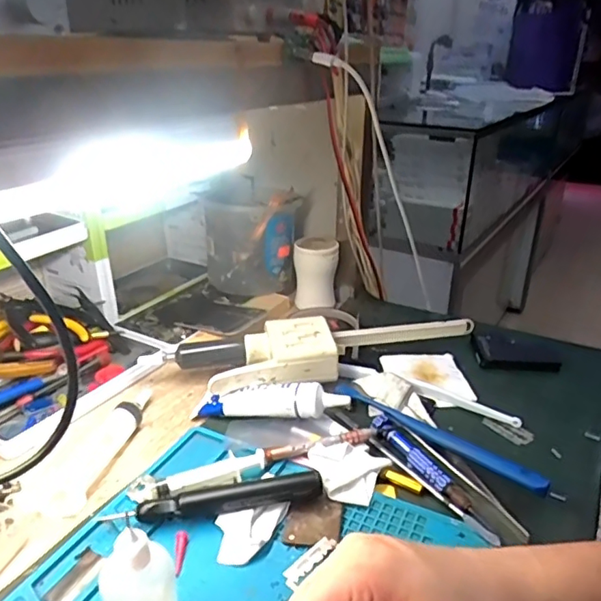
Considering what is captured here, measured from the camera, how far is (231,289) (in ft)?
2.231

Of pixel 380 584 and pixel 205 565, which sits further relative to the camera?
pixel 205 565

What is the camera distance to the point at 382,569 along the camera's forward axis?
250 mm

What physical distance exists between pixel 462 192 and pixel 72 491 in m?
1.166

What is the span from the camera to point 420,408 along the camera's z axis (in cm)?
48.2

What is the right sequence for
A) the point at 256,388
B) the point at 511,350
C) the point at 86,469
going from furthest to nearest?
the point at 511,350 > the point at 256,388 > the point at 86,469

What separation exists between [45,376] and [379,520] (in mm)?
340

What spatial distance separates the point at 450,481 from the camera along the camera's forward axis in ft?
1.294

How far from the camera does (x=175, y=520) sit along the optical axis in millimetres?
362

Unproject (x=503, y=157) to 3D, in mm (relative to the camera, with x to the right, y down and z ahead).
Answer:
(676, -476, 1800)

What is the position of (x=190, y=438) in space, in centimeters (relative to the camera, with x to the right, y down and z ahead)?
(-9.0, 11.3, 44.5)

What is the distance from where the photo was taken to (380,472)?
0.405 meters

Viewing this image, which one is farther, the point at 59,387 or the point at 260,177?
the point at 260,177

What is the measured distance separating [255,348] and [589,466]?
0.978ft

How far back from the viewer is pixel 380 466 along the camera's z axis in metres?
0.410

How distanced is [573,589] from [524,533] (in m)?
0.099

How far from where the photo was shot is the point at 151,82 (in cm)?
33.3

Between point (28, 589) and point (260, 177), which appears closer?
point (28, 589)

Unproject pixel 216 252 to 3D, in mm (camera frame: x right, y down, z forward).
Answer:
(-104, -60, 671)

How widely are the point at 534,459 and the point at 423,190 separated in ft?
3.498

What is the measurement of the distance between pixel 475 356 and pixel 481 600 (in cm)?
35.2

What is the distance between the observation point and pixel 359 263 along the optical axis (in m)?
0.674

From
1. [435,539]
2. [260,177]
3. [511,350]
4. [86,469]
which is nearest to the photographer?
[435,539]
